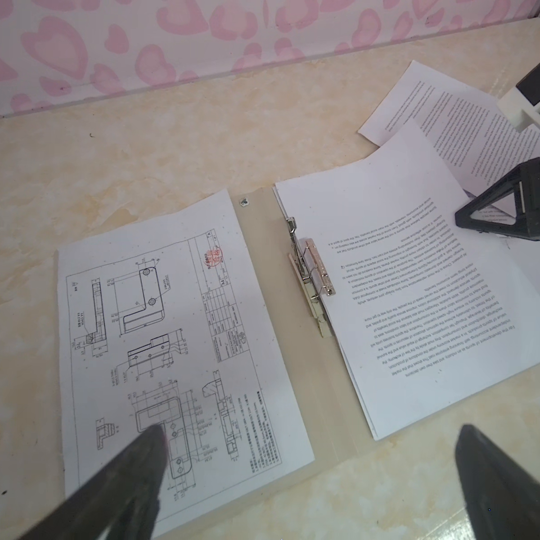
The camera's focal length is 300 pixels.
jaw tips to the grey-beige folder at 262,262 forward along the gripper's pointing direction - 10 inches.
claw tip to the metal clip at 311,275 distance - 10 inches.
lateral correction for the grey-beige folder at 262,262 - Left.
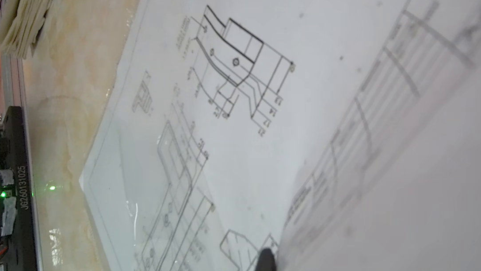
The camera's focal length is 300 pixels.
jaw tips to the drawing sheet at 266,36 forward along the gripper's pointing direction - 2 inches.
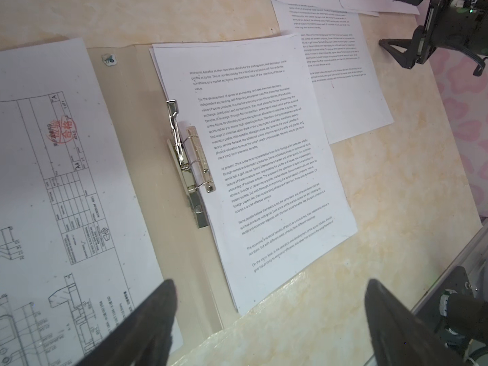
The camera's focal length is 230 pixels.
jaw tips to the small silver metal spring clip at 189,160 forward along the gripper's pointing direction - 7 inches.
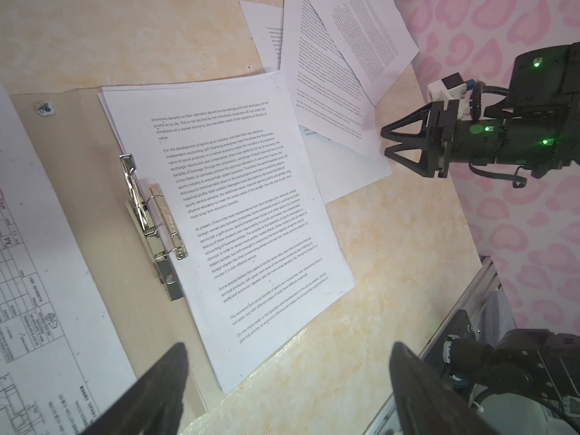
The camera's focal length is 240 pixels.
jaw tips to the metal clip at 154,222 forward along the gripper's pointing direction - 6 inches.
